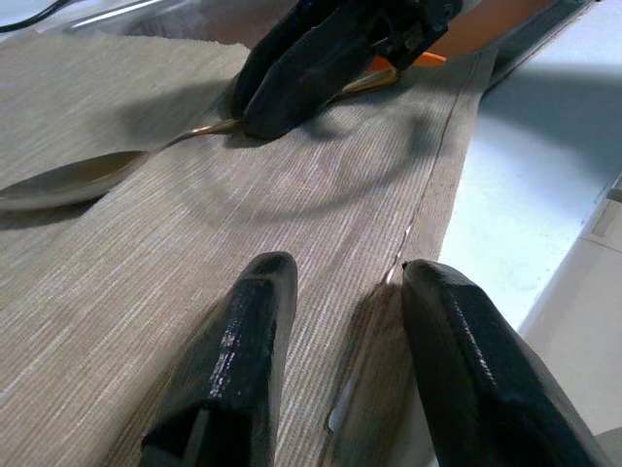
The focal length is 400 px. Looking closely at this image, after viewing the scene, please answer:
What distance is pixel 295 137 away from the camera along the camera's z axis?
0.177 m

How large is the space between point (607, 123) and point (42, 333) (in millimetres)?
238

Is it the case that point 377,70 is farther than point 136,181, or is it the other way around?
point 377,70

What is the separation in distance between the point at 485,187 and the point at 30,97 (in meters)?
0.286

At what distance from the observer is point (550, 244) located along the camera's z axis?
134mm

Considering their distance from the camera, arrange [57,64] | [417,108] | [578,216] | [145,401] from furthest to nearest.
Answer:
1. [57,64]
2. [417,108]
3. [578,216]
4. [145,401]

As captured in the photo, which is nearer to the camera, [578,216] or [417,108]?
[578,216]

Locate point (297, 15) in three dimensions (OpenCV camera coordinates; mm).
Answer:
(-7, -100, 174)

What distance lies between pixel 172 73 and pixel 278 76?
0.392 feet

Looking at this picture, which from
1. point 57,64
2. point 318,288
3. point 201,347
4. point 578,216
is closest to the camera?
point 201,347

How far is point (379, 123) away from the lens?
17.9cm

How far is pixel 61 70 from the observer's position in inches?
11.16

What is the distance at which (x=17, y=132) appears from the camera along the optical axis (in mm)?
224

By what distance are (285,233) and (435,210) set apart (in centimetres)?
5.4

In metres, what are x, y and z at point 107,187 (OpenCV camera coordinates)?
(-0.084, -0.021, 0.159)

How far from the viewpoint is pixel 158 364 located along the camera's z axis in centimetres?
10.4

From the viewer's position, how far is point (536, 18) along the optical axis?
25.0cm

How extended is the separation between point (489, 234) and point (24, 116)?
0.270 metres

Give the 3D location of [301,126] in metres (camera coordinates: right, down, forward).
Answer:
(-0.006, -0.052, 0.183)

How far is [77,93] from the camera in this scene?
0.251 meters

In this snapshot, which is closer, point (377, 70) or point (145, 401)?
point (145, 401)

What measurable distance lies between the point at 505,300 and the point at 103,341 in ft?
0.391

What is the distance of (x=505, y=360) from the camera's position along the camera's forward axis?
0.060 m
